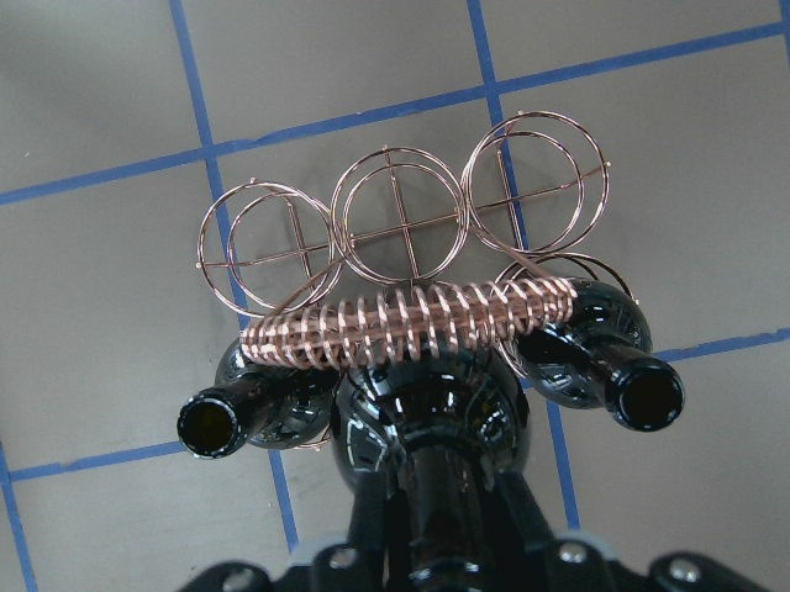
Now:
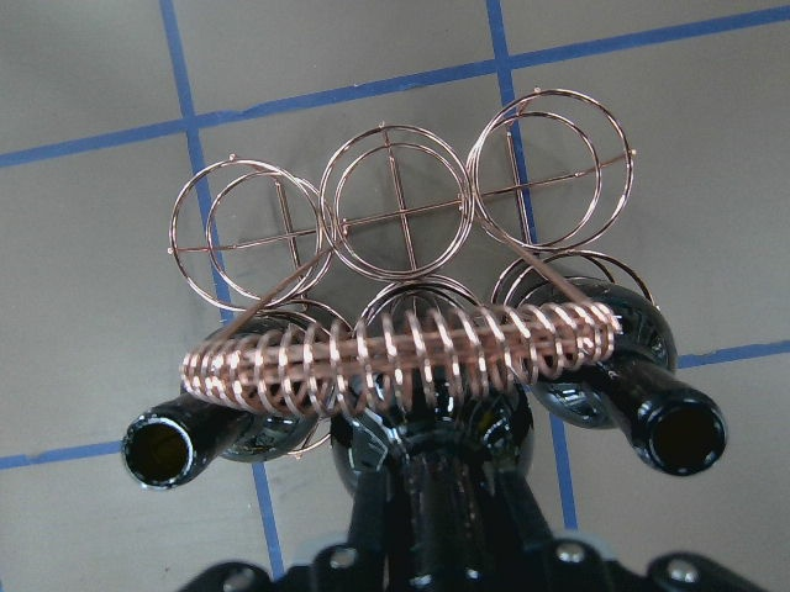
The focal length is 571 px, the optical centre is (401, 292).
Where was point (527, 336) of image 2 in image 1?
[505, 302]
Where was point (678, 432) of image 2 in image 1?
[643, 394]
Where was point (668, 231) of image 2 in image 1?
[648, 235]
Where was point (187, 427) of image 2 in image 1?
[231, 405]
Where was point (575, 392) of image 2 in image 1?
[564, 376]
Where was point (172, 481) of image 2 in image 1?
[221, 450]
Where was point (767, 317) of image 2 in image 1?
[743, 312]
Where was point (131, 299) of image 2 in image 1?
[157, 314]
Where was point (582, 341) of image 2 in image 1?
[548, 306]
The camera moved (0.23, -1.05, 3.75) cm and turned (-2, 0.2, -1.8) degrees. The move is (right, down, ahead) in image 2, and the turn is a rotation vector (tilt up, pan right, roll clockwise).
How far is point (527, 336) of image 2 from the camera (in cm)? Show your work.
Match in image 1: (505, 302)
Lens distortion: small
With the camera's turn undone = (505, 302) rotated by (2, -0.2, 1.8) degrees = (503, 285)
Parallax in y = 285 - 336 = -51 px
Pixels from centre = 285 - 292 = -7 px
Depth = (focal length * move down - pixels from centre * move ahead) / parallax = (571 * (-1.05) - (-7) * 3.75) / (-51) = (-599.55 - (-26.25)) / (-51) = -573.3 / (-51) = 11.2 cm
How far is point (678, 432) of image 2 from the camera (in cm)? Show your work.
Match in image 1: (643, 394)
Lens distortion: small
With the camera's turn undone = (643, 394) rotated by (2, -0.2, 1.8) degrees = (636, 381)
Parallax in y = 381 - 432 = -51 px
Pixels from centre = 381 - 292 = 89 px
Depth = (focal length * move down - pixels from centre * move ahead) / parallax = (571 * (-1.05) - 89 * 3.75) / (-51) = (-599.55 - 333.75) / (-51) = -933.3 / (-51) = 18.3 cm
